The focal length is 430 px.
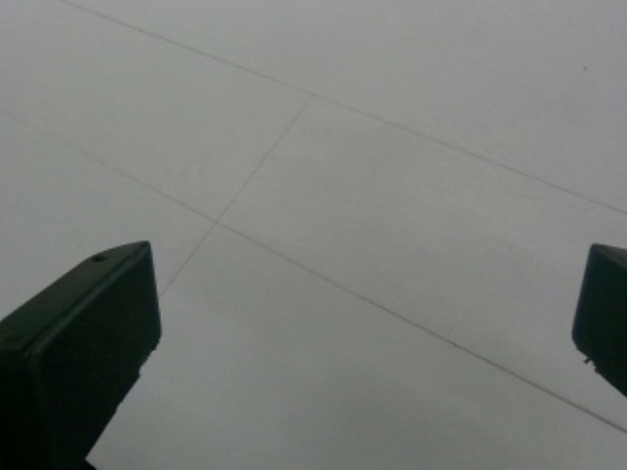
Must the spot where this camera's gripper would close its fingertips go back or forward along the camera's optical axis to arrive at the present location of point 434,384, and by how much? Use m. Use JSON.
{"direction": "forward", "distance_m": 0.056}

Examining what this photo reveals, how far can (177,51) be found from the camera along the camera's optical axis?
10.53 inches

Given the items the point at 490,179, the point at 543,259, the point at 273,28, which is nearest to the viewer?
the point at 543,259

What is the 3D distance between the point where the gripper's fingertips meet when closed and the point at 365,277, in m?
0.080

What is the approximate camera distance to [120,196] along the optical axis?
0.222 metres

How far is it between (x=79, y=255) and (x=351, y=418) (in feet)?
0.487

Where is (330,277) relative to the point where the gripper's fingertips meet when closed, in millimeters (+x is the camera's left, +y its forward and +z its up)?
(4, 80, -13)

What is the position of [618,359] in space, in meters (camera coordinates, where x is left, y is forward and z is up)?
(-0.061, 0.083, -0.025)

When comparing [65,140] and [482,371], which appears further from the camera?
[65,140]

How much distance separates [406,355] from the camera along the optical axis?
174mm

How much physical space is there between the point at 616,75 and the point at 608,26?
4.0 centimetres

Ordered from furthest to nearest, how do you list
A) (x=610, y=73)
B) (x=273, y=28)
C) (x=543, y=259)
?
(x=273, y=28) > (x=610, y=73) > (x=543, y=259)

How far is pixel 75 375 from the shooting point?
6.3cm

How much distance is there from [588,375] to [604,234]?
65 mm

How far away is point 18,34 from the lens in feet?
0.946

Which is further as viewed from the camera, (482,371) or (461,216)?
(461,216)

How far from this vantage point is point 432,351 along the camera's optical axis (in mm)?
174

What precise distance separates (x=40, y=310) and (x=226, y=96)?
0.672 ft

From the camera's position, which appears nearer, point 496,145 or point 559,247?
point 559,247

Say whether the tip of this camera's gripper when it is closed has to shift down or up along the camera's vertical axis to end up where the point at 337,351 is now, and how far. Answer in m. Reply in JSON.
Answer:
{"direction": "down", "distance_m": 0.042}

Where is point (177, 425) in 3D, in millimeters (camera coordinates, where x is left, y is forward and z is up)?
(54, 171, -76)

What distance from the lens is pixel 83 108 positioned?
0.253 m

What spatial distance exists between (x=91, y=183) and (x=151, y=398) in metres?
0.119

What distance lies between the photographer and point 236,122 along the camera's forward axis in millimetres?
237

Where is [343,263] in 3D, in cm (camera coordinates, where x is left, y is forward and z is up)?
(-1.4, 19.5, -1.3)

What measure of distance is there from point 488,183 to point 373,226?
0.201 ft

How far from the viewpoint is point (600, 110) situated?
219 millimetres
